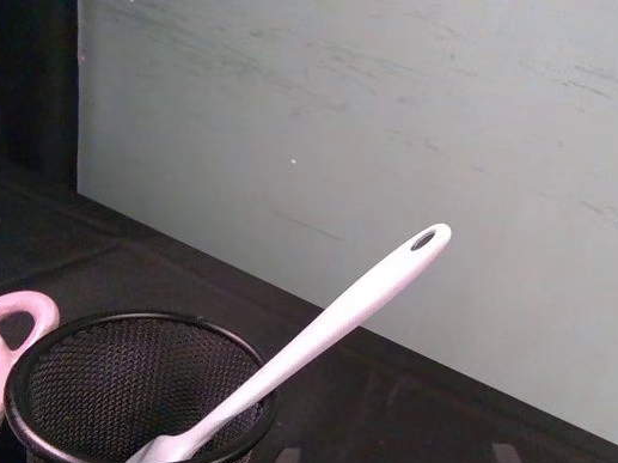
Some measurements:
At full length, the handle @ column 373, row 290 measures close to 13.3 cm.
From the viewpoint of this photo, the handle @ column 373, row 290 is 16.8 cm away.
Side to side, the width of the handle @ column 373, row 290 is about 1.1 cm.
